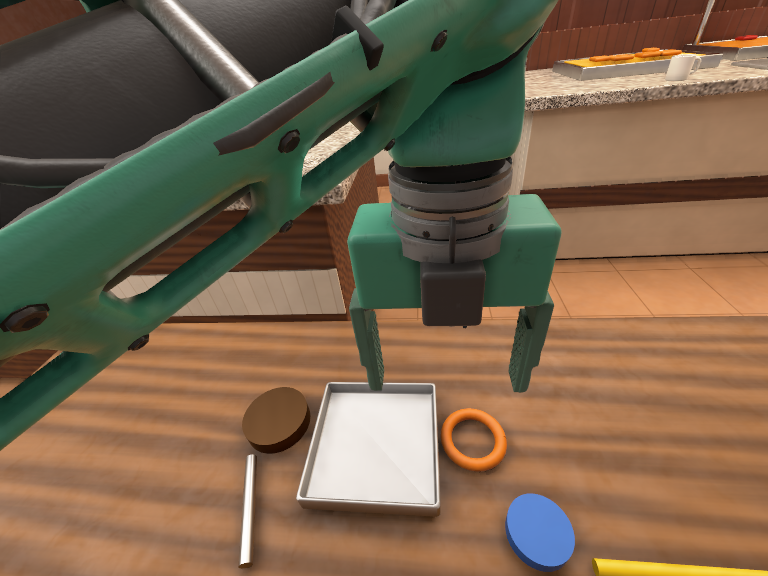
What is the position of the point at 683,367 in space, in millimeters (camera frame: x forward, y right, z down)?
(550, 487, 129)

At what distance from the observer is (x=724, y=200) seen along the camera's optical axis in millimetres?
1858

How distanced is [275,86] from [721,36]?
3470mm

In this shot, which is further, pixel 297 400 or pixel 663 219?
pixel 663 219

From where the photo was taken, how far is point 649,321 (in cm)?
63.6

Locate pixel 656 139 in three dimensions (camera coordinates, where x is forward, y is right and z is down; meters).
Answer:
(1.706, 1.375, -0.750)

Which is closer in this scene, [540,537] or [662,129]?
[540,537]

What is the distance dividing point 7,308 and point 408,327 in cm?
65.2

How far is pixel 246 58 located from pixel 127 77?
2.3 centimetres

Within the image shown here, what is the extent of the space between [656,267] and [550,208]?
29.94 inches

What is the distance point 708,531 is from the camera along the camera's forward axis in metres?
0.38

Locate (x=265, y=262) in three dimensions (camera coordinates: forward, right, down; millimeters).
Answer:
(1183, -415, -89)

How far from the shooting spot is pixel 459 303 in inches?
6.85

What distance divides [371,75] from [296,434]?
0.52 m

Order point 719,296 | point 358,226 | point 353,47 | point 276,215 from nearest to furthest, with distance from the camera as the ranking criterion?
1. point 353,47
2. point 276,215
3. point 358,226
4. point 719,296

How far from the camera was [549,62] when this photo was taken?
236.2 centimetres

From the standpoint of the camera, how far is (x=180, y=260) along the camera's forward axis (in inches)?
47.65

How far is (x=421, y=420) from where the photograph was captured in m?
0.52

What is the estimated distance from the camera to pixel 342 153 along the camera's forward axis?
116mm

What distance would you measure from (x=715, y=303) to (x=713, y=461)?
72.84 inches

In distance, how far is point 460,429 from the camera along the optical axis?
0.50 metres

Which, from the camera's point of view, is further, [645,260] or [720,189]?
[645,260]

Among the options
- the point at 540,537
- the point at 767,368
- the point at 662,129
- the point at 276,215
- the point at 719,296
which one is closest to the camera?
the point at 276,215
